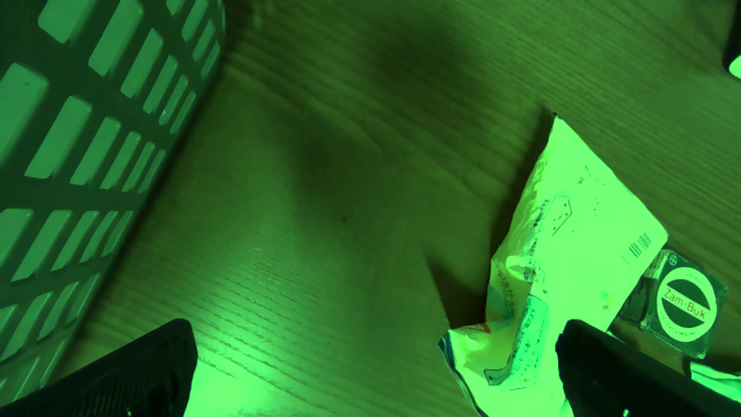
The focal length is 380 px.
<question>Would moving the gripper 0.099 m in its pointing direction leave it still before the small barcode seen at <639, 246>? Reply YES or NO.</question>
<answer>YES.</answer>
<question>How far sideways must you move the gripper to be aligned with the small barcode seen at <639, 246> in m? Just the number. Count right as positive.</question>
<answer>0.189</answer>
